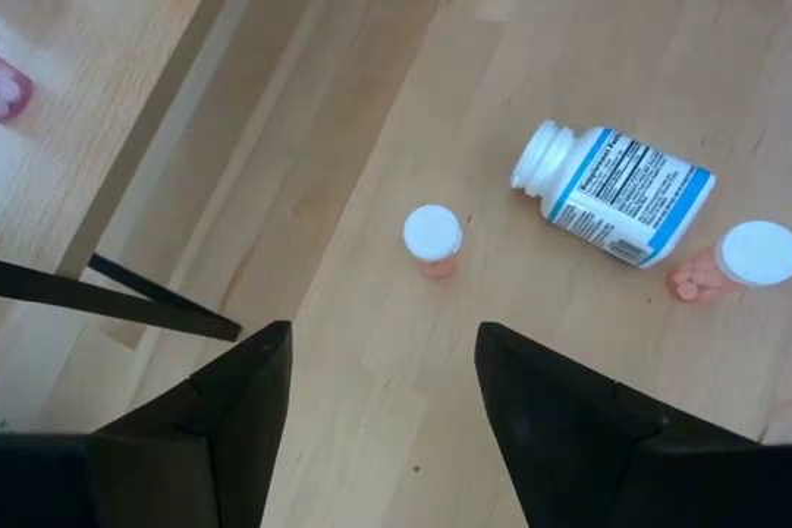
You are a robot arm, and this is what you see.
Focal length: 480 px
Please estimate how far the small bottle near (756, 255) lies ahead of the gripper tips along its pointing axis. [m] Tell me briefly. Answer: Something like 0.081 m.
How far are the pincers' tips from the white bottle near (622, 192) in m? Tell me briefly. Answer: approx 0.180 m
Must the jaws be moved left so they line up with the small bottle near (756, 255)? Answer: no
